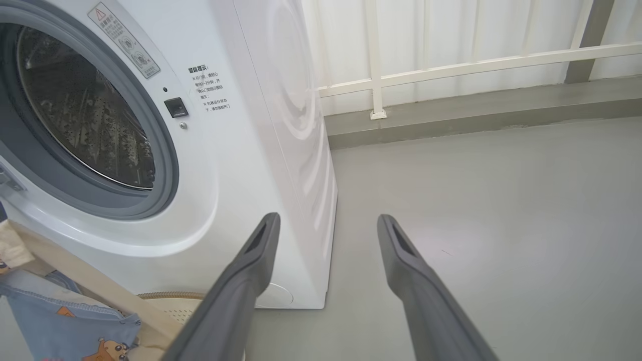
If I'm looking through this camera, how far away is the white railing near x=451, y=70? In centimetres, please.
97.6 centimetres from the camera.
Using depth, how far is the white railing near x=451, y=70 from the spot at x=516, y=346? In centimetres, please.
Straight line: 94.0 centimetres.
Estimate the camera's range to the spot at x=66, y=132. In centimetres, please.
About 46.9 centimetres from the camera.
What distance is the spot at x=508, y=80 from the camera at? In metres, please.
Roughly 1.047 metres from the viewpoint.
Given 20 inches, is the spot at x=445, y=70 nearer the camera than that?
no
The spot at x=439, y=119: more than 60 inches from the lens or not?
no
